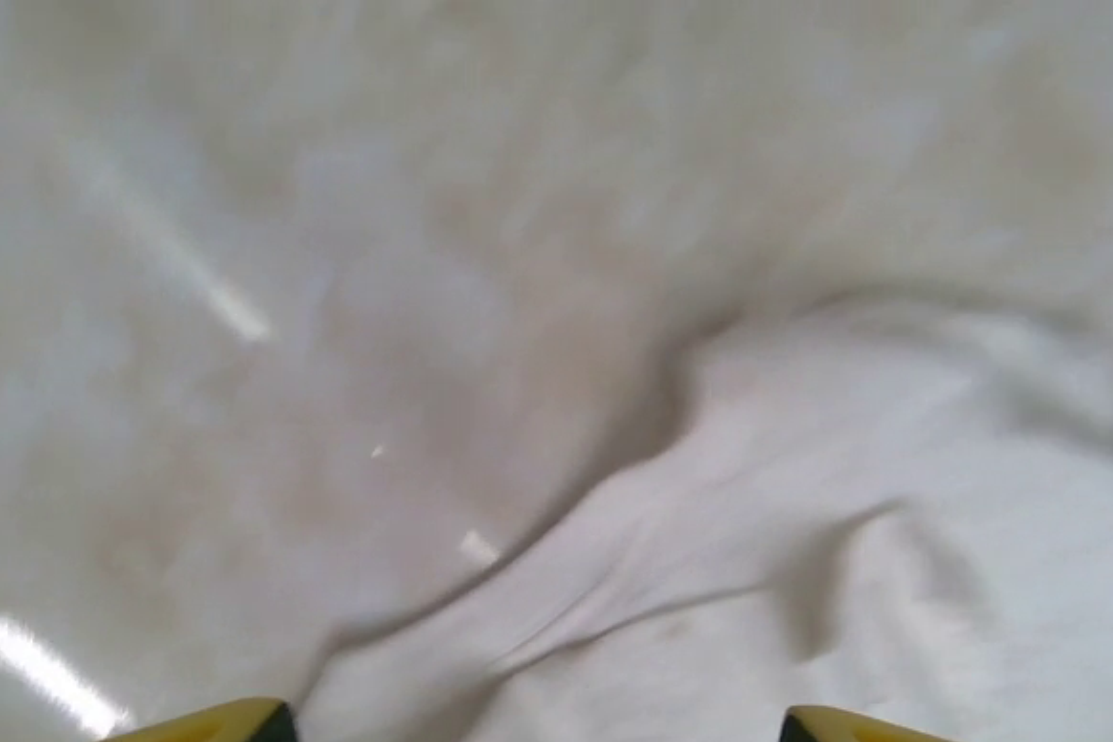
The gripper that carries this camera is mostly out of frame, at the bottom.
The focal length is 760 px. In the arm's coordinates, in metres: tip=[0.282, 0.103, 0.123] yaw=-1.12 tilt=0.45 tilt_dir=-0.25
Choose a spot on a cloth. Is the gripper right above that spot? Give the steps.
Cloth: pixel (894, 524)
Going straight down, the gripper lands at: (406, 543)
Gap right in the image: about 0.159 m
Gap up in the image: about -0.002 m
Image right, in the arm's axes = (cos(yaw), sin(yaw)) = (cos(-1.12), sin(-1.12)) = (0.436, -0.900)
Image up, in the arm's axes = (-sin(yaw), cos(yaw)) = (0.900, 0.436)
Move = gap right * image right + gap up * image up = 0.159 * (0.436, -0.900) + (-0.002) * (0.900, 0.436) = (0.068, -0.144) m
New position = tip + move = (0.282, 0.103) + (0.068, -0.144) = (0.350, -0.041) m
Length of the move = sqrt(0.068^2 + (-0.144)^2) = 0.159 m
Lined up (within 0.02 m)? 0.159 >= 0.02, so no
